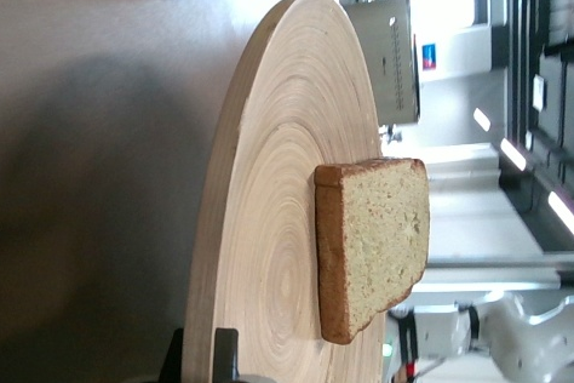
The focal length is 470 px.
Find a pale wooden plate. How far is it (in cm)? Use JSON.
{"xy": [297, 113], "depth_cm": 24.6}
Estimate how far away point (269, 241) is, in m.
0.23
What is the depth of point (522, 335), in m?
0.90
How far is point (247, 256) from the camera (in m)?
0.20
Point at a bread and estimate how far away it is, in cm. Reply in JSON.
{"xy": [372, 209], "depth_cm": 31.3}
